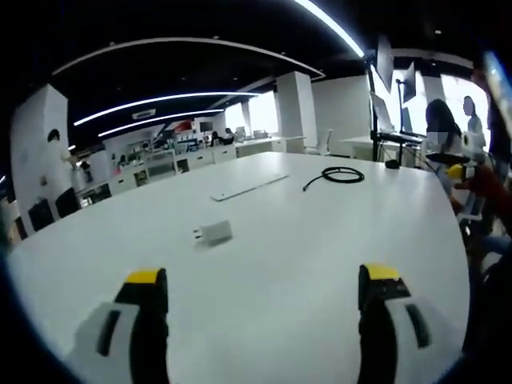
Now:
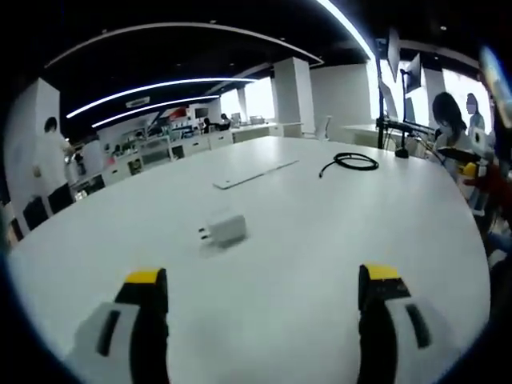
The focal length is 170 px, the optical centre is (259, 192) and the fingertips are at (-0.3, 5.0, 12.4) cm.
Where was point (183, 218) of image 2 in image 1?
[181, 225]
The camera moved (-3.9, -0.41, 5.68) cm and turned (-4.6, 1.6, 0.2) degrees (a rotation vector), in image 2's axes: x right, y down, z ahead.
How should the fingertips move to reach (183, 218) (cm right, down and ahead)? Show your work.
Match in image 1: (181, 225)
Lens distortion: small
Without the rotation = (181, 225) rotated by (4.6, -1.6, -0.2) degrees = (176, 212)
Parallax in x = 176 - 183 = -7 px, too small to triangulate
Depth ≈ 28.8 cm
Right of the camera ≈ -14.1 cm
Down from the camera ≈ 4.7 cm
From the fingertips = (right, down, depth) - fingertips = (-14.1, 4.7, 28.8) - (-0.3, 5.0, 12.4) = (-13.8, -0.3, 16.4) cm
Would closing now pinch that exact spot? no
